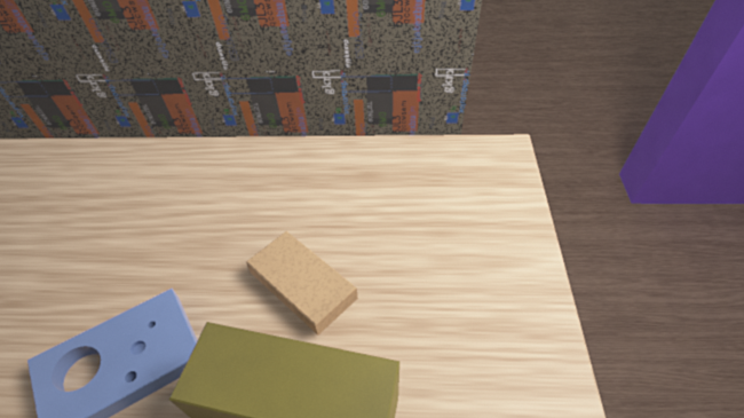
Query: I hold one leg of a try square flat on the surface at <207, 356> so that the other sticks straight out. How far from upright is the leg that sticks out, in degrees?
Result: approximately 0 degrees
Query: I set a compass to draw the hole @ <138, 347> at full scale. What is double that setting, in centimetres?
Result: approximately 0.9cm
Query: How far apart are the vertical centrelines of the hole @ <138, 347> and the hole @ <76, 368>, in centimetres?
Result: approximately 3.4cm
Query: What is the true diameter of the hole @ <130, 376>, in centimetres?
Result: approximately 0.7cm
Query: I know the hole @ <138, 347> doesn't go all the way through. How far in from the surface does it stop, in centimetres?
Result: approximately 0.4cm
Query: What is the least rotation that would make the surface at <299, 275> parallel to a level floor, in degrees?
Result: approximately 0 degrees
